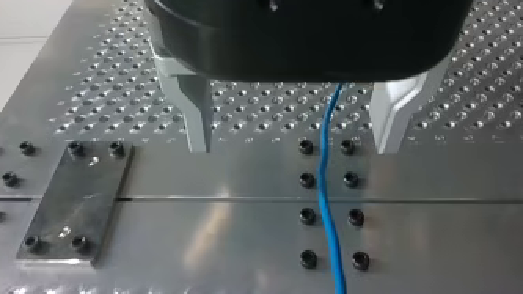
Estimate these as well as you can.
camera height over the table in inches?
10.2 inches
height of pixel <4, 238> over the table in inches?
0.0 inches
